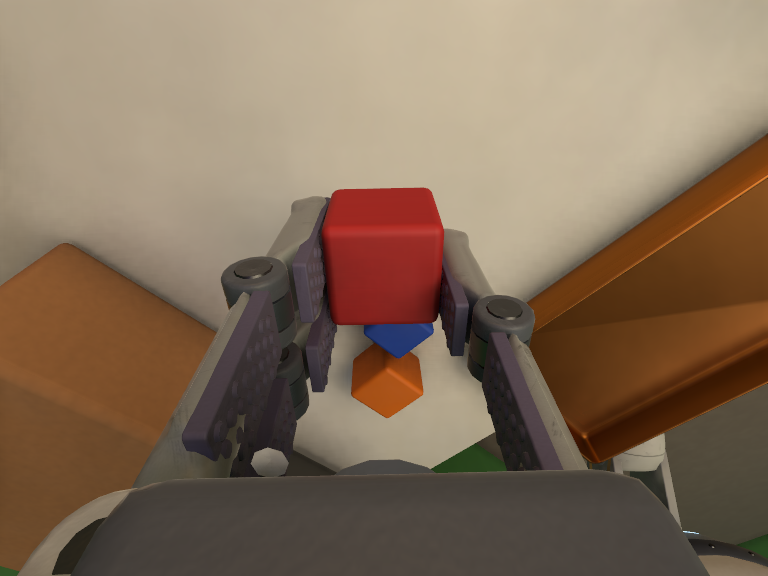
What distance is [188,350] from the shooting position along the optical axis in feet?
0.810

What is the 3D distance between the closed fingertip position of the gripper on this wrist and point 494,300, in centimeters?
4.3

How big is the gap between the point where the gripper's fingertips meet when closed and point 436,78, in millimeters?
118

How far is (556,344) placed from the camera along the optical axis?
11.27 inches

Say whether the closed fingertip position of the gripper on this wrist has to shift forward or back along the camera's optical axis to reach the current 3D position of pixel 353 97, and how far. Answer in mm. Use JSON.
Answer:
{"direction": "forward", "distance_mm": 65}

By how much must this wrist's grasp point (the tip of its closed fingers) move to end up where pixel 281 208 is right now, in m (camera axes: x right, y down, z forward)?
(-0.058, -0.042, 0.096)

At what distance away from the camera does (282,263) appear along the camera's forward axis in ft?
0.310

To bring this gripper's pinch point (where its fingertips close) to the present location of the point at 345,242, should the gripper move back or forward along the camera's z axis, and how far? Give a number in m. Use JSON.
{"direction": "back", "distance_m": 0.024}

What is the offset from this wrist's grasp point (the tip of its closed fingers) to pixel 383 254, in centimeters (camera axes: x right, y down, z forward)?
(0.0, -0.6, -2.2)

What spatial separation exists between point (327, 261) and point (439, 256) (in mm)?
31

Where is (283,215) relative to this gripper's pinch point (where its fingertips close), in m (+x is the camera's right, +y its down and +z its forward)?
(-0.058, -0.039, 0.098)

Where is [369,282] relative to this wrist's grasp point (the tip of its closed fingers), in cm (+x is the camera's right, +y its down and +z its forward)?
(-0.4, 0.2, -1.7)

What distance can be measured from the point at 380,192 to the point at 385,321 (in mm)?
42

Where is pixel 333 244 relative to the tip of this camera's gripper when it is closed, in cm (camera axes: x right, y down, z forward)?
(-1.4, -0.9, -2.4)

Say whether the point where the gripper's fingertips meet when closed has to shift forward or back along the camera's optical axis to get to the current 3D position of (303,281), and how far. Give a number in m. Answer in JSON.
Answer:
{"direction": "back", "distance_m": 0.034}

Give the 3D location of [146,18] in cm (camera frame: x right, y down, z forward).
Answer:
(-10.6, -12.0, 17.8)

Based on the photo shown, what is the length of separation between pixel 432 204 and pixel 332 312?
0.045 m

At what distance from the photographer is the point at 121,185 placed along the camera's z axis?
0.219 meters

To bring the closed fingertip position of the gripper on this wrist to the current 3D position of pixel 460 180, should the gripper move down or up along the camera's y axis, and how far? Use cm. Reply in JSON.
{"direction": "up", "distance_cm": 5.6}

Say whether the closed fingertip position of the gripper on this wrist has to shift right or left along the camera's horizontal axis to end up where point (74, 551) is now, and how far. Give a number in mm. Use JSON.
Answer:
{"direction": "left", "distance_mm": 32}
